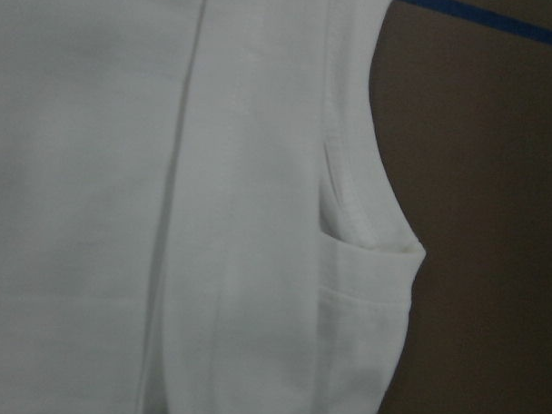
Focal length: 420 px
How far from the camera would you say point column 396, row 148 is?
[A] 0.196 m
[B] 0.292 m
[A]

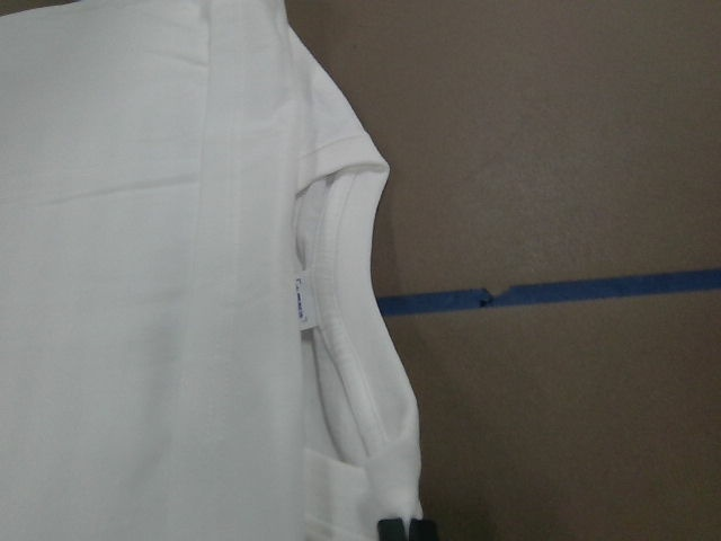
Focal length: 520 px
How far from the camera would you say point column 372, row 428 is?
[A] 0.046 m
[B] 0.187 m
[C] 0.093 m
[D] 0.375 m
[B]

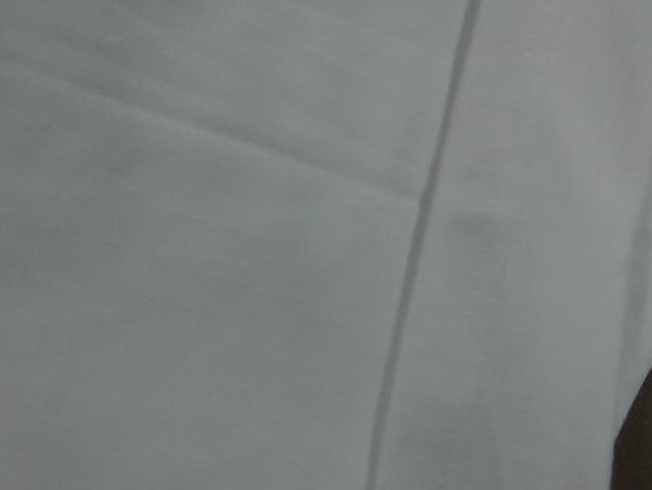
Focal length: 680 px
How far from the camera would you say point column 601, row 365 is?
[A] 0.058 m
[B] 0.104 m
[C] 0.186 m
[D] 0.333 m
[C]

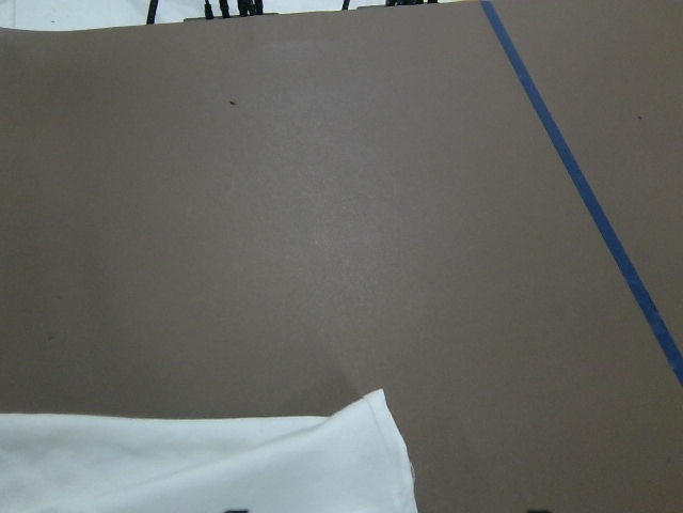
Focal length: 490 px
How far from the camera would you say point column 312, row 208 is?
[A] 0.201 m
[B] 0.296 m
[B]

